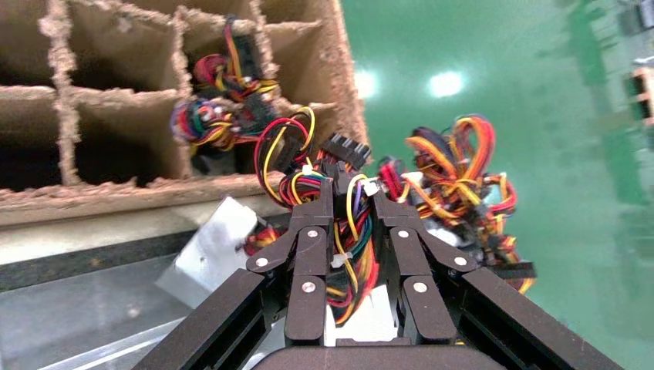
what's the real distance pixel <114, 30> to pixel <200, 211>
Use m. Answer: 0.191 meters
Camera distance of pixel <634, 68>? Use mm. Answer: Looks like 3098 millimeters.
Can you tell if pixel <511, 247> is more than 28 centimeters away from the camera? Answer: yep
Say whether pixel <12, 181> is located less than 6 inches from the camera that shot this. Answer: nope
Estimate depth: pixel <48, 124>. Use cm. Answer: Pixel <48, 124> sits about 29.8 centimeters away.
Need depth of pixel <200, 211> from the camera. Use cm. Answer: Approximately 33.7 centimeters.
